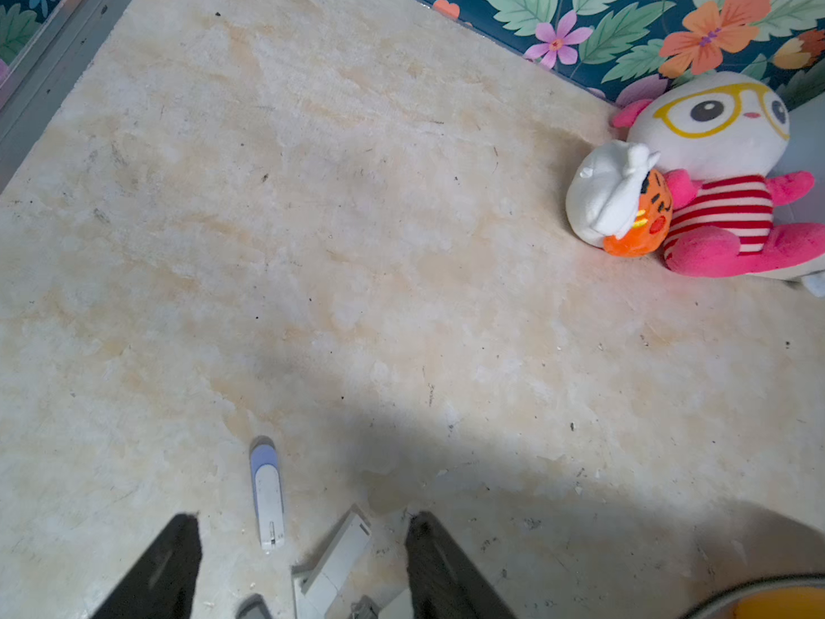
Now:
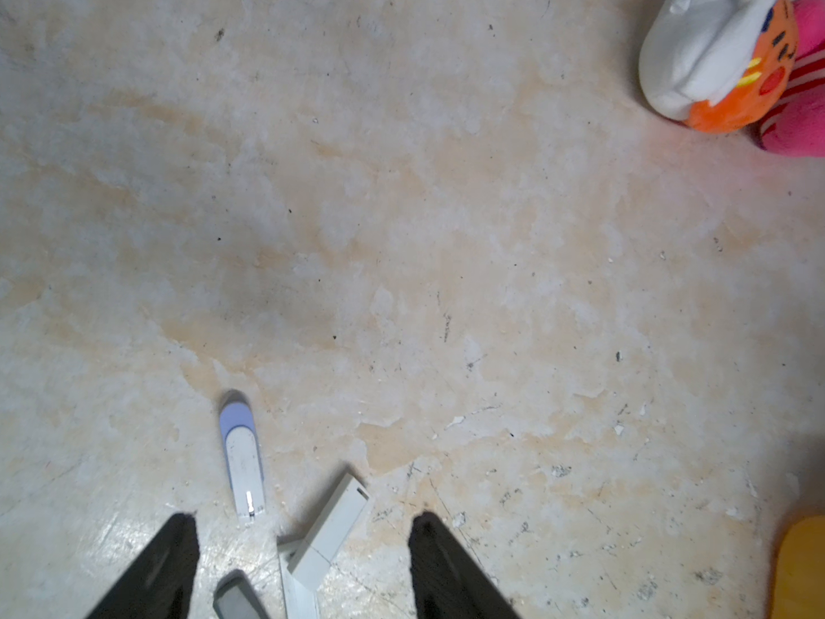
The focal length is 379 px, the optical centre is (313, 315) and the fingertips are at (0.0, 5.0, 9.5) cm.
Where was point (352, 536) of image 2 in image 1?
[355, 571]
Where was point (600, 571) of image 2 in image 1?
out of view
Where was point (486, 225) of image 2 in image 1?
[459, 317]
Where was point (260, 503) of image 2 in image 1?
[280, 532]
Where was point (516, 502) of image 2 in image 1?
[495, 549]
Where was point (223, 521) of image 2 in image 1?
[248, 548]
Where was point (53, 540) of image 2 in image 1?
[108, 555]
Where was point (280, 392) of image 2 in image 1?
[299, 439]
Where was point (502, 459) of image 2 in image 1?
[480, 509]
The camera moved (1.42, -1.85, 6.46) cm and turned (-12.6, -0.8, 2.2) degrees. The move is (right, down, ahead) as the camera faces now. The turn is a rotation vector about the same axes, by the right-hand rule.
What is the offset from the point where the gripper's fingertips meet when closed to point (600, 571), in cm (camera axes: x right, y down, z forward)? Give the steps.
In image 1: out of view, so can't triangulate
Depth ≈ 24.4 cm
Right of the camera ≈ 18.6 cm
Down from the camera ≈ 15.5 cm
From the fingertips = (right, down, depth) − fingertips = (18.6, 15.5, 24.4) − (0.0, 5.0, 9.5) = (18.6, 10.5, 14.9) cm
Would the fingertips close on that exact spot? no
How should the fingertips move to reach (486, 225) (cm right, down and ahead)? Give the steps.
In image 1: (459, 317)
Lens distortion: small
With the camera's turn undone = (459, 317) rotated by (12.6, 0.8, -2.2) degrees = (467, 226)
Disparity in x = 467 − 486 = -19 px
Pixels from centre = 467 − 313 = 154 px
Depth = (focal length × move right − pixels from centre × move ahead) ÷ disparity = (379 × 1.42 − 154 × 6.46) ÷ (-19) = (538.18 − 994.84) ÷ (-19) = -456.66 ÷ (-19) = 24.0 cm
Right of the camera ≈ 11.1 cm
Down from the camera ≈ -5.4 cm
From the fingertips = (right, down, depth) − fingertips = (11.1, -5.4, 24.0) − (0.0, 5.0, 9.5) = (11.1, -10.4, 14.5) cm
Would the fingertips close on that exact spot? no
